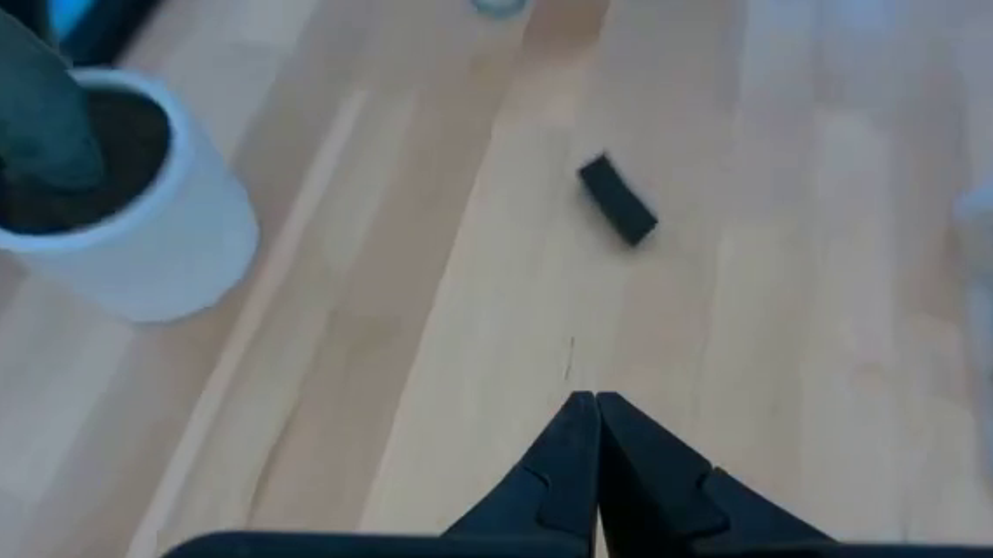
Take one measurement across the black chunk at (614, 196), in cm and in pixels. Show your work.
Actual size ≈ 5.0 cm
Edge pixels: (589, 164), (645, 236)
Size in pixels = sqrt((645 - 589)^2 + (236 - 164)^2) = 91 px
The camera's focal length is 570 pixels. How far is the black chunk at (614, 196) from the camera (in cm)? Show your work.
Depth = focal length * actual size / size in pixels = 570 * 5.0 / 91 = 31.3 cm
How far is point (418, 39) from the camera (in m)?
0.363
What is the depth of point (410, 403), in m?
0.269
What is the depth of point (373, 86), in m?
0.346
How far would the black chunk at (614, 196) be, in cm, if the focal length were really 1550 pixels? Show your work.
Depth = focal length * actual size / size in pixels = 1550 * 5.0 / 91 = 85.2 cm
